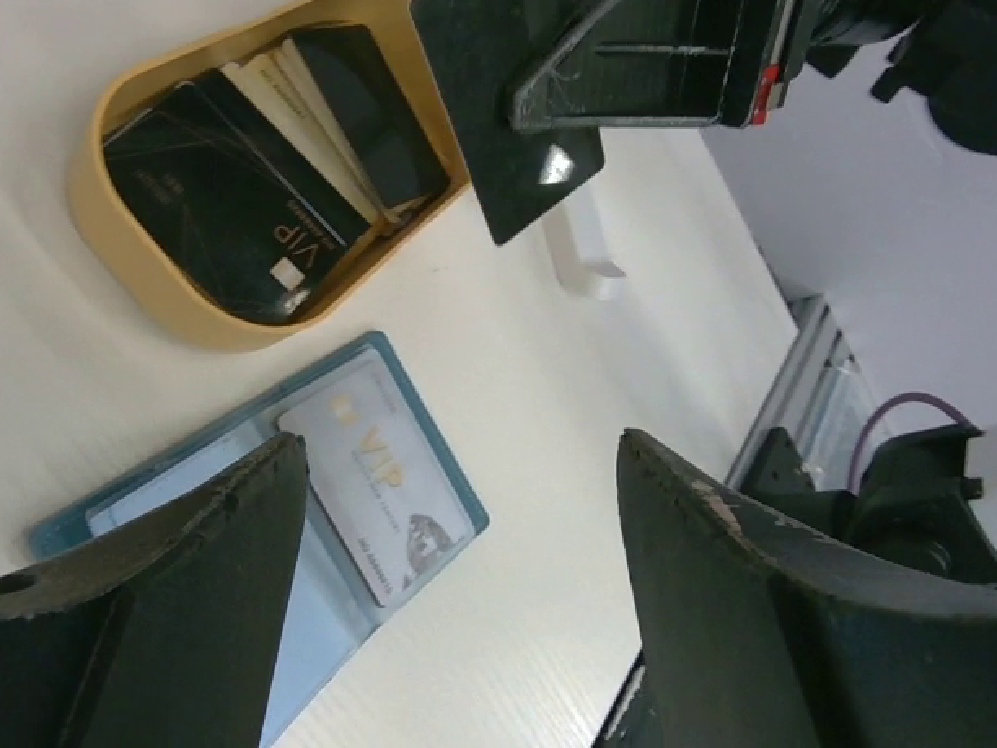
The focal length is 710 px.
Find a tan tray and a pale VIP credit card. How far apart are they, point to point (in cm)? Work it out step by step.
Tan tray: pixel (139, 271), depth ≈ 23.0 cm
Pale VIP credit card: pixel (383, 488), depth ≈ 28.8 cm
Gap across the image ≈ 11.0 cm
Depth gap = 28.8 − 23.0 = 5.8 cm
Straight-line distance = √(gap across the image² + depth gap²) = √(11.0² + 5.8²) = 12.4 cm
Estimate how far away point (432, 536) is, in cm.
29.8
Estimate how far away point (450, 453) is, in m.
0.324
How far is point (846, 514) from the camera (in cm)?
43.2
